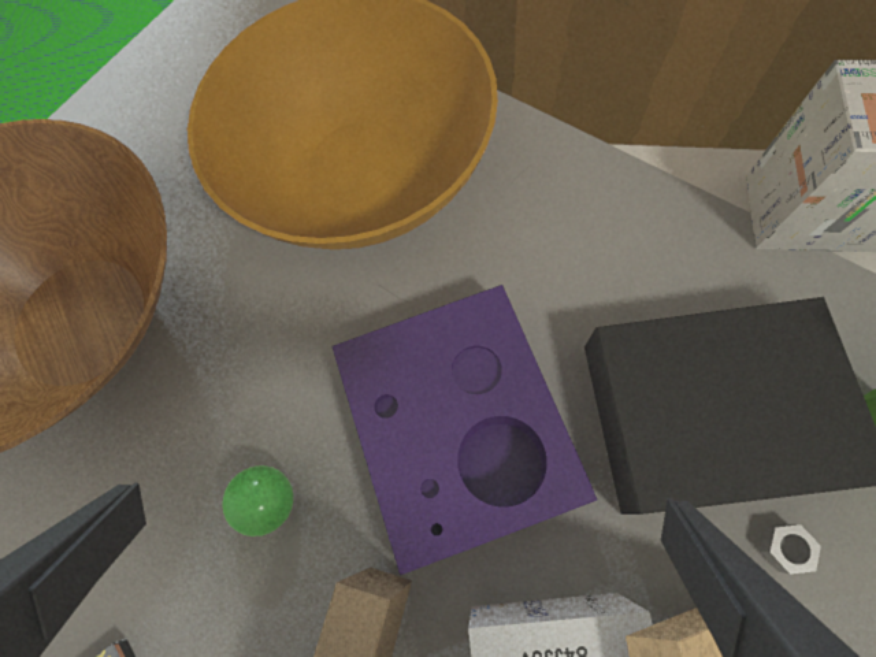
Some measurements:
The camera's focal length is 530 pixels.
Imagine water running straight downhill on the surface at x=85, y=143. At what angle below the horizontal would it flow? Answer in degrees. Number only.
59
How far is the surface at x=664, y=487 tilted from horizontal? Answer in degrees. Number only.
0
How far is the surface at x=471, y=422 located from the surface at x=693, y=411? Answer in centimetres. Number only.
9.9
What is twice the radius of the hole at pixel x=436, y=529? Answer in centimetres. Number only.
0.5
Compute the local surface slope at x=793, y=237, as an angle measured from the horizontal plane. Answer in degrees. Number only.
90
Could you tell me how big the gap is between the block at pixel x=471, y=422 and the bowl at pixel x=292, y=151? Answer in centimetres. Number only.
4.1
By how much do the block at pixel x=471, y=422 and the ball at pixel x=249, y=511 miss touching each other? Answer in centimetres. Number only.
4.1
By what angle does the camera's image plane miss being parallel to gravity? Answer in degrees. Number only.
70
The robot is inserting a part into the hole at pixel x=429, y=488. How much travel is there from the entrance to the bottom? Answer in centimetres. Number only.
0.5
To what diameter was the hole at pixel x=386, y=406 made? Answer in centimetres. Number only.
1.2
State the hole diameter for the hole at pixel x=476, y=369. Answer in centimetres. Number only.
2.5
